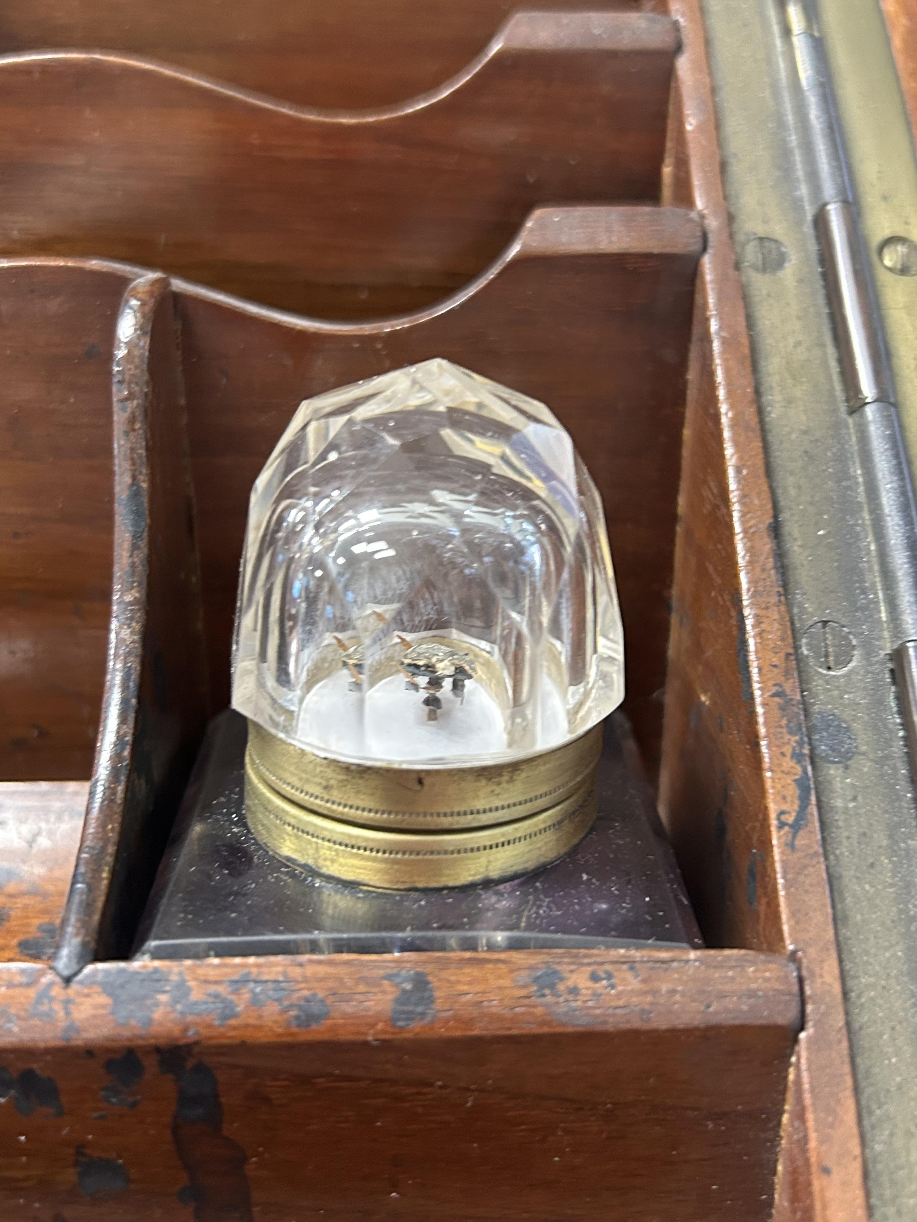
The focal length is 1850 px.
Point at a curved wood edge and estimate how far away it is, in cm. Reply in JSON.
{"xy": [137, 640], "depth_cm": 18.9}
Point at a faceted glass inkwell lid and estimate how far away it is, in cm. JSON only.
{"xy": [427, 579], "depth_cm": 19.8}
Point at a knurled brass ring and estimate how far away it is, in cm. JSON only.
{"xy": [414, 847], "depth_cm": 18.0}
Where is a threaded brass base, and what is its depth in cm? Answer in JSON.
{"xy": [419, 814], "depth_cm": 17.9}
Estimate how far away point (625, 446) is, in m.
0.218
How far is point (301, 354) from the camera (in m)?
0.213
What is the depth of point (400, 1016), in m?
0.159
